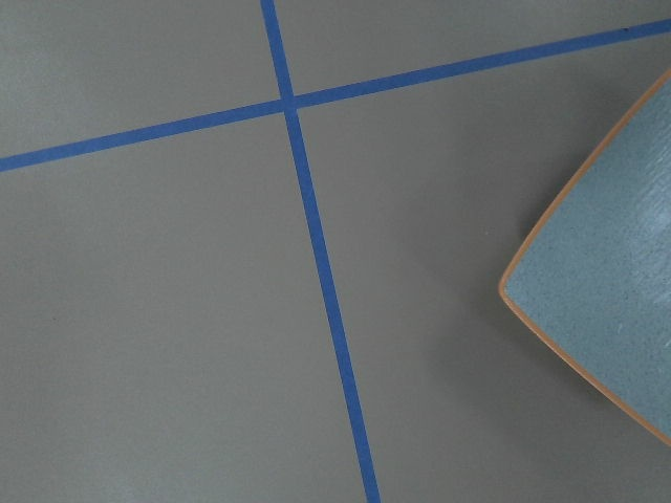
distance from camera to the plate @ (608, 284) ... 12.8in
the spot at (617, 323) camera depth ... 12.8in
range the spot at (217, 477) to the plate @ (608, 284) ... 12.4in
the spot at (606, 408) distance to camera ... 14.7in
